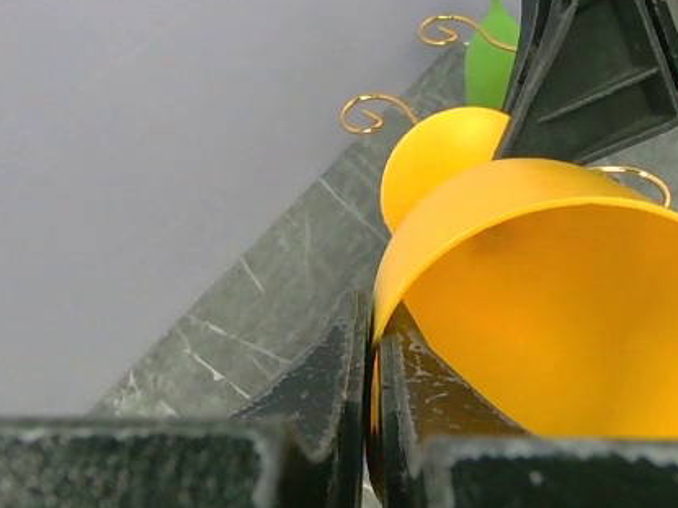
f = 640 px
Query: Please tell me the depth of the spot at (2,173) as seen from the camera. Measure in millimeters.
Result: Somewhere near 525 mm.
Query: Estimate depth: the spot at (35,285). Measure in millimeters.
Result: It's about 595 mm away.
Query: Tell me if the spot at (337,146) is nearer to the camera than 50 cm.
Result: No.
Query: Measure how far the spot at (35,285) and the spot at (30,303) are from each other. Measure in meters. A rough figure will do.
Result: Just about 0.02 m.
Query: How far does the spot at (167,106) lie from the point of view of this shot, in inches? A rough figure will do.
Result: It's about 24 in away.
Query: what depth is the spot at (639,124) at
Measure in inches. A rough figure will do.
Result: Roughly 10 in from the viewpoint.
